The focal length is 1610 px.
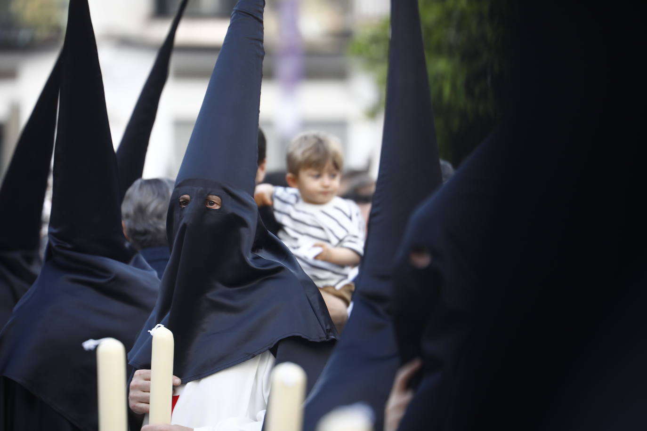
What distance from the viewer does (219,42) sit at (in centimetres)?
4069

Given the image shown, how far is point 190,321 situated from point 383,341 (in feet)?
5.28

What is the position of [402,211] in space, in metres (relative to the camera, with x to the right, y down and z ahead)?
(0.17, -0.01, 3.35)

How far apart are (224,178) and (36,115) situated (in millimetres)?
2206

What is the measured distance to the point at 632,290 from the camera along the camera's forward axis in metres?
2.71

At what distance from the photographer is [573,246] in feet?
9.01

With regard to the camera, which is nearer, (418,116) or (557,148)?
(557,148)

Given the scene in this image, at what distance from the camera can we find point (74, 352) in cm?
576

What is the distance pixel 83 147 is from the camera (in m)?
5.73

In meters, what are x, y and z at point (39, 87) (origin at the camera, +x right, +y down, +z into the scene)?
(-6.50, -2.93, 36.91)

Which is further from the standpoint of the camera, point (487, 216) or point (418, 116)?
point (418, 116)

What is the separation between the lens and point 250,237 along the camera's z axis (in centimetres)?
475

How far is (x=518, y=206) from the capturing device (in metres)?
2.80

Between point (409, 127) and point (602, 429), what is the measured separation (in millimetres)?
948

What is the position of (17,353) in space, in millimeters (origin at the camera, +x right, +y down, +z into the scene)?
(-1067, 480, 5617)

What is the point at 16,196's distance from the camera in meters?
6.77

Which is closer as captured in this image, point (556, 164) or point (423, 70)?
point (556, 164)

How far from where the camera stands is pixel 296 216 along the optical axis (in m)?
7.92

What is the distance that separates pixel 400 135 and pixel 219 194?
1.41m

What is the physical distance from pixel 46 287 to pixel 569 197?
3.41 m

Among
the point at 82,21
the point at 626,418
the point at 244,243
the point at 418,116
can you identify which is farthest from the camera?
the point at 82,21

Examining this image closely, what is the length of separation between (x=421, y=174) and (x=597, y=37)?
711 mm

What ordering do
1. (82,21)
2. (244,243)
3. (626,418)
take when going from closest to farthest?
(626,418)
(244,243)
(82,21)
